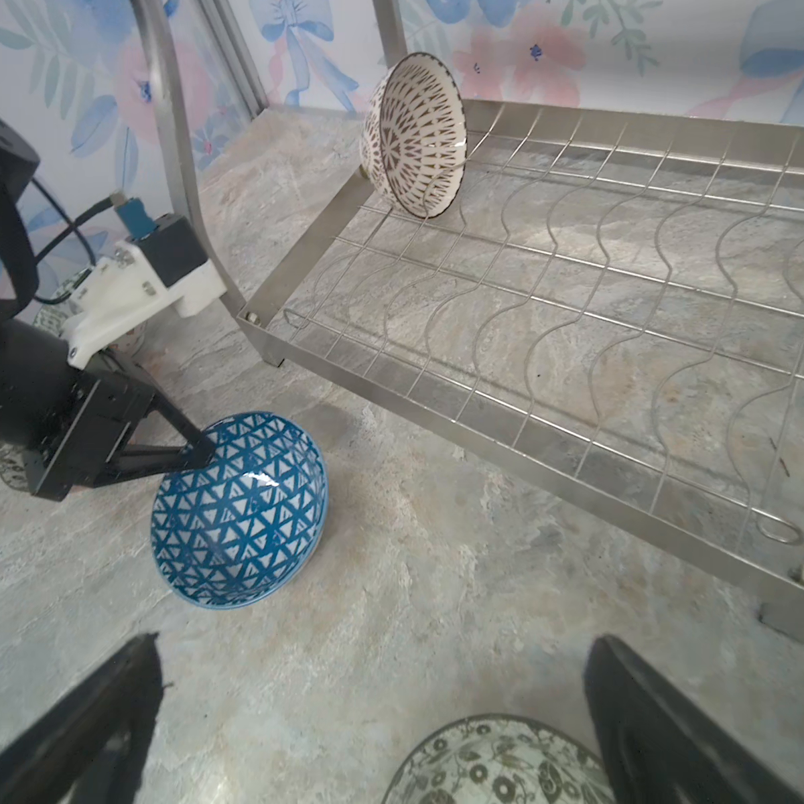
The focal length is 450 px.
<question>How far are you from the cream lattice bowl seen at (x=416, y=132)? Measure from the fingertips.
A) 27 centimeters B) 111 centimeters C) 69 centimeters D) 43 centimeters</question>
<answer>D</answer>
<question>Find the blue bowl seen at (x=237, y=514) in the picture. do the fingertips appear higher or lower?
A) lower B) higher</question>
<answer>A</answer>
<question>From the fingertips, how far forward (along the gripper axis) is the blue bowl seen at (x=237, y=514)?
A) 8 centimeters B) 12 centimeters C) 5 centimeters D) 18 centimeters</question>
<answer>D</answer>
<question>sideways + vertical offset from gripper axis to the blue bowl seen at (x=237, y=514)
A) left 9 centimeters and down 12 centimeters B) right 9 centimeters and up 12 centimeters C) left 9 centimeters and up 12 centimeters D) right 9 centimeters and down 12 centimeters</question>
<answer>A</answer>
